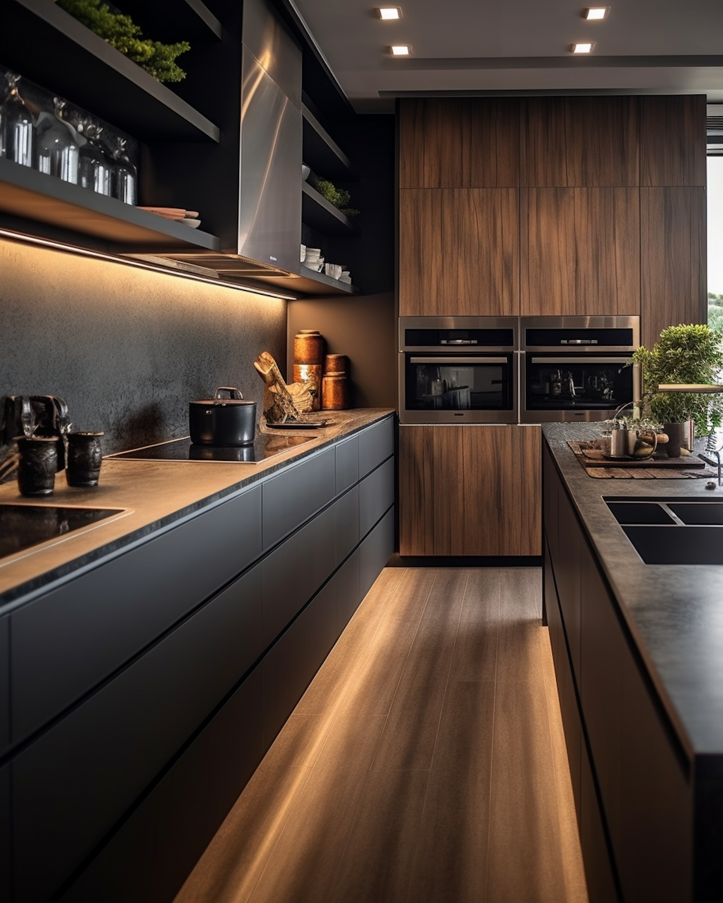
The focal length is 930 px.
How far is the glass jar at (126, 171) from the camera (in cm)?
297.1
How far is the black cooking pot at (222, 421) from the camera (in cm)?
335.7
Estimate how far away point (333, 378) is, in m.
5.75
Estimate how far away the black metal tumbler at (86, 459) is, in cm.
233.4
